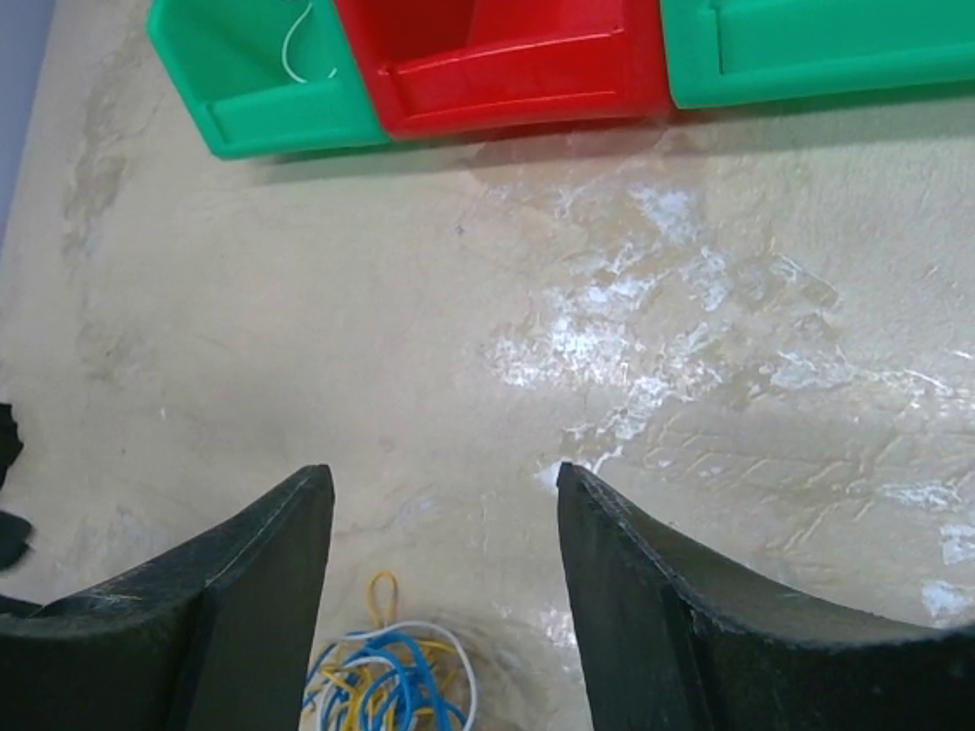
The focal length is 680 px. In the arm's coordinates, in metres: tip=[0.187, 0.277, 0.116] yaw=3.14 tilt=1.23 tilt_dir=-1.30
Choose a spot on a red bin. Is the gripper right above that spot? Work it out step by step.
Red bin: pixel (446, 28)
Spot straight below the gripper: (627, 516)
Error right in the picture: about -0.051 m
Error up in the picture: about 0.204 m
Picture right, in the arm's axes = (cos(yaw), sin(yaw)) = (cos(3.14), sin(3.14)) = (-1.000, 0.002)
Picture up, in the arm's axes = (-sin(yaw), cos(yaw)) = (-0.002, -1.000)
Move = error right * picture right + error up * picture up = -0.051 * (-1.000, 0.002) + 0.204 * (-0.002, -1.000) = (0.051, -0.204) m
Target = tip + move = (0.187, 0.277) + (0.051, -0.204) = (0.238, 0.073) m
Distance to move = sqrt(0.051^2 + (-0.204)^2) = 0.210 m
Lined up (within 0.02 m)? 0.210 >= 0.02, so no
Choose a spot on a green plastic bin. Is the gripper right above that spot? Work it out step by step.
Green plastic bin: pixel (216, 28)
Spot straight below the gripper: (627, 516)
Error right in the picture: about -0.165 m
Error up in the picture: about 0.243 m
Picture right, in the arm's axes = (cos(yaw), sin(yaw)) = (cos(3.14), sin(3.14)) = (-1.000, 0.002)
Picture up, in the arm's axes = (-sin(yaw), cos(yaw)) = (-0.002, -1.000)
Move = error right * picture right + error up * picture up = -0.165 * (-1.000, 0.002) + 0.243 * (-0.002, -1.000) = (0.165, -0.243) m
Target = tip + move = (0.187, 0.277) + (0.165, -0.243) = (0.352, 0.034) m
Distance to move = sqrt(0.165^2 + (-0.243)^2) = 0.294 m
Lined up (within 0.02 m)? 0.294 >= 0.02, so no
